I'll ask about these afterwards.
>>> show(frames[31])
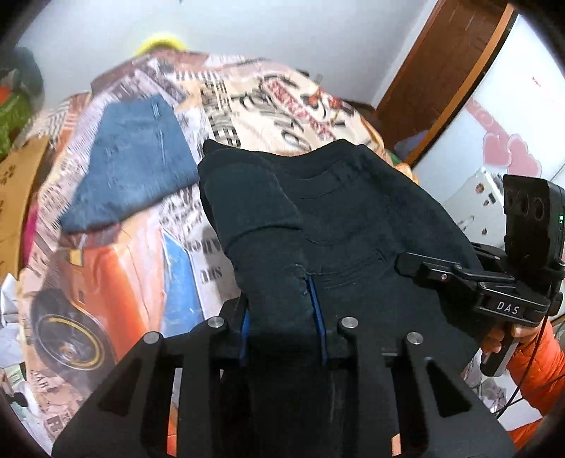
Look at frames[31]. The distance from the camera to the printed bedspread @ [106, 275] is 20.6cm.
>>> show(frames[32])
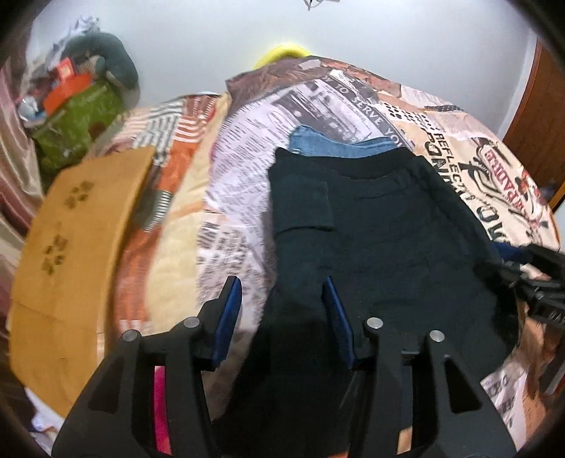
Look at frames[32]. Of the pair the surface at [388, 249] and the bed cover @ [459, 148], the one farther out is the bed cover @ [459, 148].
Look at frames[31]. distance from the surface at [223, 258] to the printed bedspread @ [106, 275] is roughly 17.0cm
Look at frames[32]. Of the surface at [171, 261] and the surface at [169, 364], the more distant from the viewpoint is the surface at [171, 261].
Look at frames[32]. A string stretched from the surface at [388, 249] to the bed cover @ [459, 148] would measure 35.4cm.
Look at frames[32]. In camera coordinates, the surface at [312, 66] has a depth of 34.5cm.
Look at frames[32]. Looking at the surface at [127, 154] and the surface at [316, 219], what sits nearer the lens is the surface at [316, 219].
